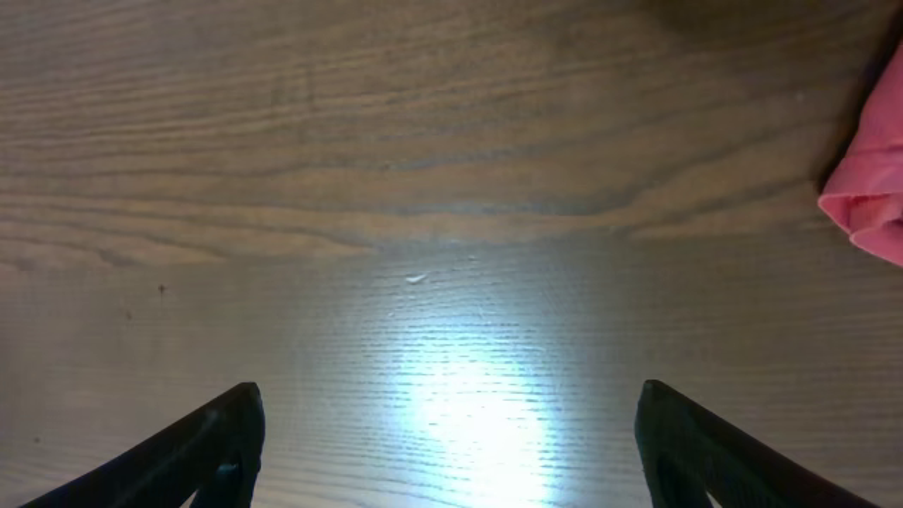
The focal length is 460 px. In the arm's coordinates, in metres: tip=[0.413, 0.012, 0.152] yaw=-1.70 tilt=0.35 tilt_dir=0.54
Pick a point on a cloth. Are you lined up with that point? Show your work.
Cloth: at (861, 202)
Spot straight below the gripper: (514, 272)
Error right in the image ≈ 0.148 m
Error up in the image ≈ 0.041 m
Image right, in the arm's axes = (cos(yaw), sin(yaw)) = (cos(-1.70), sin(-1.70)) = (-0.129, -0.992)
Image up, in the arm's axes = (-sin(yaw), cos(yaw)) = (0.992, -0.129)
Move = error right · image right + error up · image up = 0.148 · (-0.129, -0.992) + 0.041 · (0.992, -0.129) = (0.022, -0.152) m
Goal = tip + move = (0.413, 0.012) + (0.022, -0.152) = (0.435, -0.140) m
Length of the move = √(0.022² + (-0.152)²) = 0.154 m
Lined up (within 0.02 m)? 0.154 ≥ 0.02, so no
